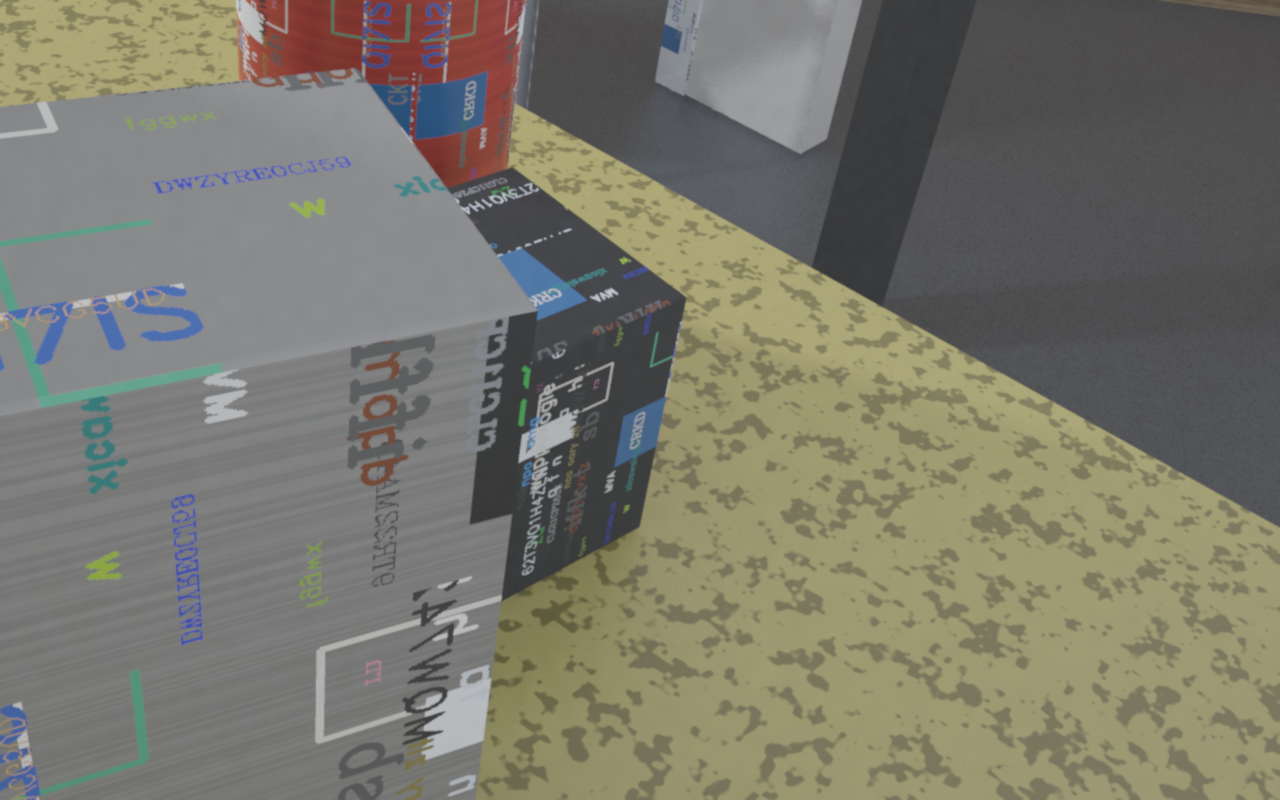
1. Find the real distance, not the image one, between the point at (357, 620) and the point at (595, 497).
7.2 inches
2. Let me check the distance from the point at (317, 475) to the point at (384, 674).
1.7 inches
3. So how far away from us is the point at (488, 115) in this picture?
15.7 inches
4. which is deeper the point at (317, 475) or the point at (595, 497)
The point at (595, 497)
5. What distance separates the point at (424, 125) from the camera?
15.1 inches
